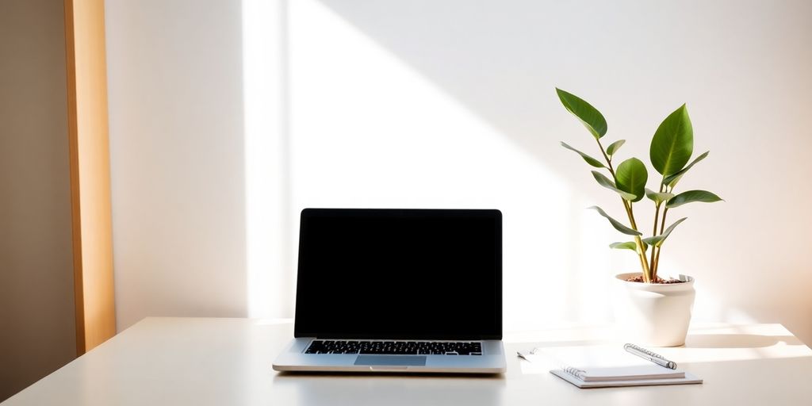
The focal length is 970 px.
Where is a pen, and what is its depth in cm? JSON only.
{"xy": [649, 356], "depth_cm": 141.5}
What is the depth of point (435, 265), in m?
1.52
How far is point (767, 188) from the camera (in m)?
1.67
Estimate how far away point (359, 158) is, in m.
1.71
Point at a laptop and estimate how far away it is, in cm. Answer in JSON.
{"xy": [398, 292], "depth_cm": 151.5}
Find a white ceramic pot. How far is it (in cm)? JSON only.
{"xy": [653, 311], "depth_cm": 149.4}
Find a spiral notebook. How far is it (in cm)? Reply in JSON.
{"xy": [605, 368], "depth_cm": 137.4}
